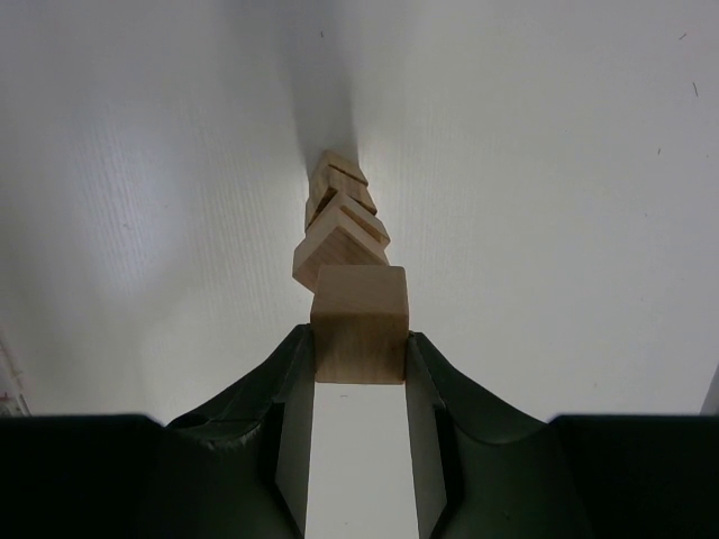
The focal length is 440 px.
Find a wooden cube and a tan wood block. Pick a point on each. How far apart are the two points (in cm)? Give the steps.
Wooden cube: at (355, 212), depth ≈ 20.6 cm
Tan wood block: at (361, 305), depth ≈ 13.8 cm
Offset across the image ≈ 3.9 cm
Depth offset = 20.6 - 13.8 = 6.8 cm
Total distance = √(offset across the image² + depth offset²) = √(3.9² + 6.8²) = 7.8 cm
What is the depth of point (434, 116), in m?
0.333
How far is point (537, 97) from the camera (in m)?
0.336
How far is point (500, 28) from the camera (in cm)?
31.2
